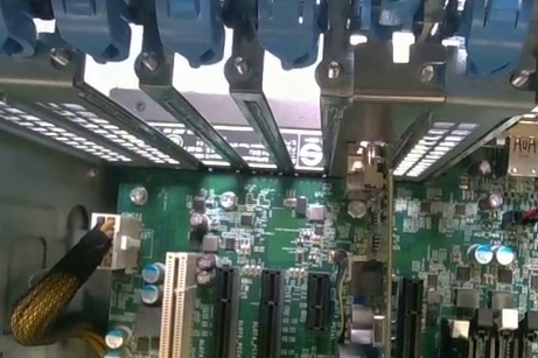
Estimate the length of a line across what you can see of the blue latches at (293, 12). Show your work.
Physical span ≈ 1.2 cm
Opposite edges: (258, 12), (318, 12)
Span in the image = 318 - 258 = 60 px
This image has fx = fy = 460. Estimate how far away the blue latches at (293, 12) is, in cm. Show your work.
Distance from the camera = focal length × physical span / span in the image = 460 × 1.2 / 60 = 9.2 cm
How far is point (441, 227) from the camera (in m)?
0.21
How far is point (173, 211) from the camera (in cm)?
21.0
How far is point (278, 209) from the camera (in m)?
0.21
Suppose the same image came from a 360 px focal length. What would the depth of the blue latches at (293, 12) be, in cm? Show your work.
Distance from the camera = focal length × physical span / span in the image = 360 × 1.2 / 60 = 7.2 cm
